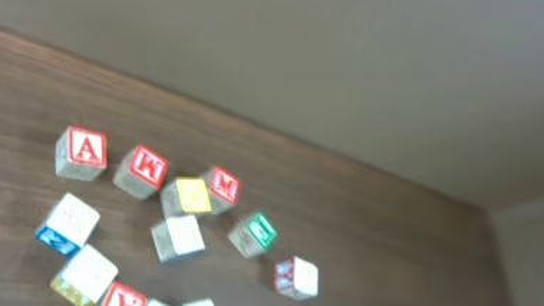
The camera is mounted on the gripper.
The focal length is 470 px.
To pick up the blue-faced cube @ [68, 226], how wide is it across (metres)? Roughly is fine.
About 0.03 metres

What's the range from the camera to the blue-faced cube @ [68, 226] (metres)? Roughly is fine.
About 0.33 metres

